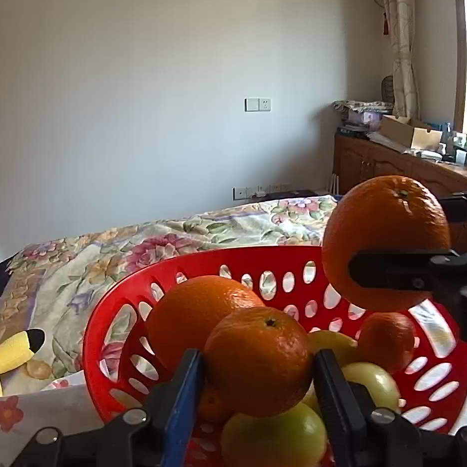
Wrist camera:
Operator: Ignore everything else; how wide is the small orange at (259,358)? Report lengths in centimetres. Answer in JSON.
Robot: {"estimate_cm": 4.1}
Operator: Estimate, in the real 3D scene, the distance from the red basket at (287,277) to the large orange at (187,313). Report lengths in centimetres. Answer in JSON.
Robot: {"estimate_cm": 12.7}
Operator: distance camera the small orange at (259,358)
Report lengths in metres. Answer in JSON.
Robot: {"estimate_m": 0.107}
